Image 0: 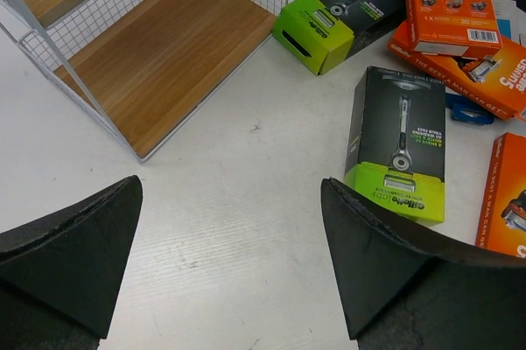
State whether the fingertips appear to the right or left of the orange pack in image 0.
Left
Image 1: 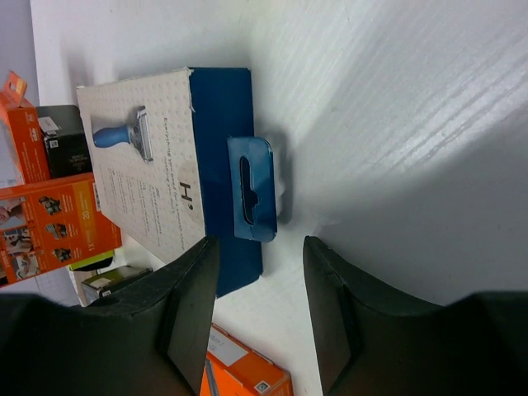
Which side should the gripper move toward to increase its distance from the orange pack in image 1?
Right
